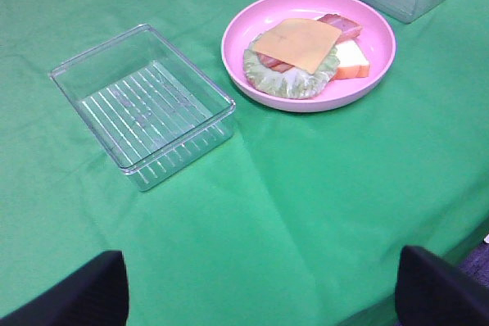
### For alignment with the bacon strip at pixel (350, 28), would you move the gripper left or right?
right

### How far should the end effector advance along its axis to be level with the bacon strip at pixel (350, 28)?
around 43.0cm

